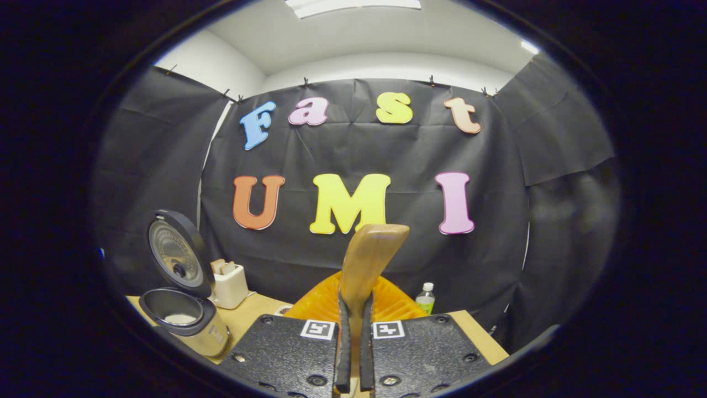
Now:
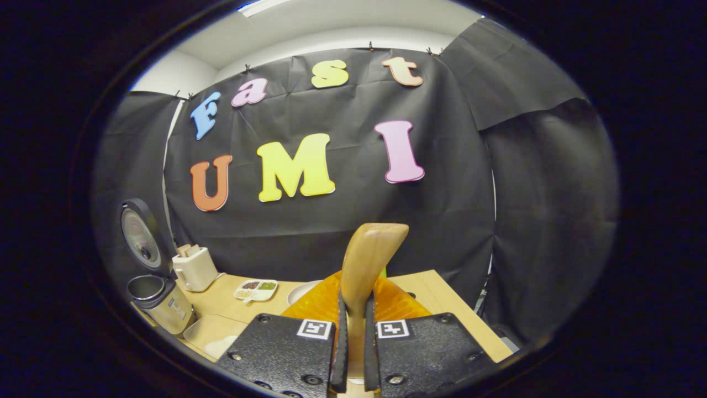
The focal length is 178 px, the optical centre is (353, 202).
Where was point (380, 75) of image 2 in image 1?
[442, 118]
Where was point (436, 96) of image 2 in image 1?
[492, 147]
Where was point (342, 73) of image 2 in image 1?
[406, 109]
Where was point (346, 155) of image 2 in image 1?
[405, 201]
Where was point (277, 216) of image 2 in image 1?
[325, 248]
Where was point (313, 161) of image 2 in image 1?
[372, 202]
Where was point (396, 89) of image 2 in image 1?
[457, 135]
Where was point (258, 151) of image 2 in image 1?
[315, 180]
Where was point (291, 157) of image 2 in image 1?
[350, 194]
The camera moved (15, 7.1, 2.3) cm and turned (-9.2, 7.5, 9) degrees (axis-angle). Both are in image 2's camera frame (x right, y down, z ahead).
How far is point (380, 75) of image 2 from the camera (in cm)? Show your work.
Same point in image 1: (442, 118)
Lens distortion: too large to triangulate
Depth ≈ 74.3 cm
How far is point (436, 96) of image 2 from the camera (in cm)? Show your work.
Same point in image 1: (492, 147)
Lens distortion: too large to triangulate
Depth ≈ 71.5 cm
